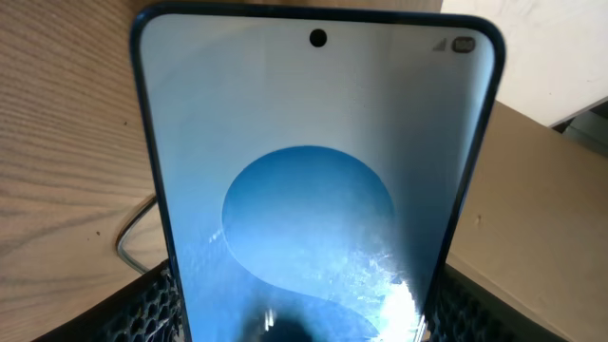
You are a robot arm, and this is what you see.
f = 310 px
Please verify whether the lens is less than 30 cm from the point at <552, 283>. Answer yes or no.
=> no
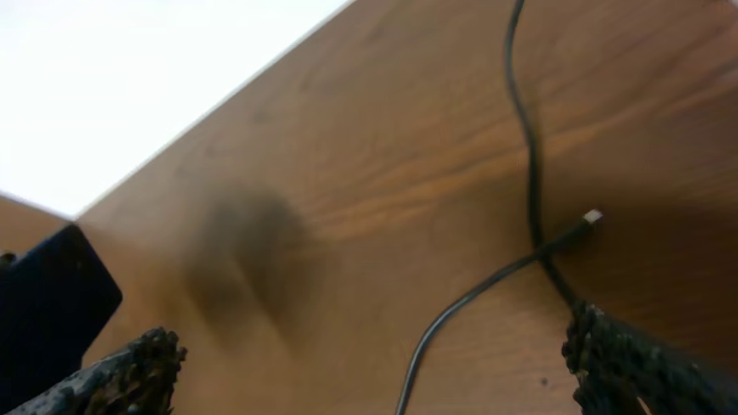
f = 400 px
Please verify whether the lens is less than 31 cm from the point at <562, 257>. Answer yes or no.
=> yes
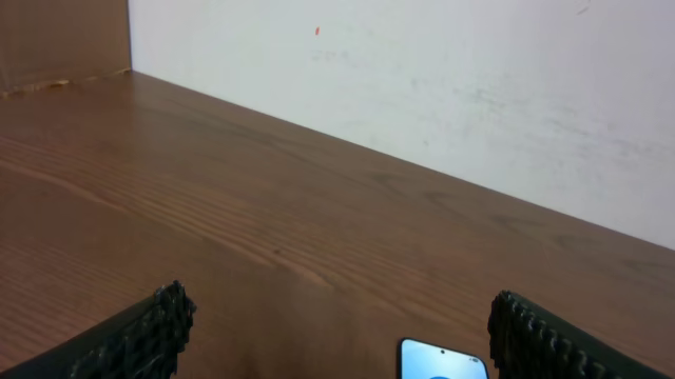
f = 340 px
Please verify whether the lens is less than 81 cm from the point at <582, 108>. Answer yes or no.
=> yes
